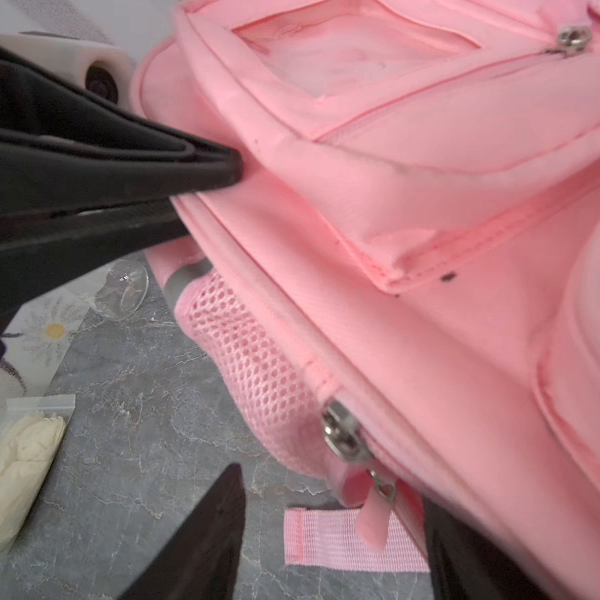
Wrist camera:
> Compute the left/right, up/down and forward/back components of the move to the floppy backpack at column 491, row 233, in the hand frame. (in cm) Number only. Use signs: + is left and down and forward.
[-4.4, -6.1, 2.7]
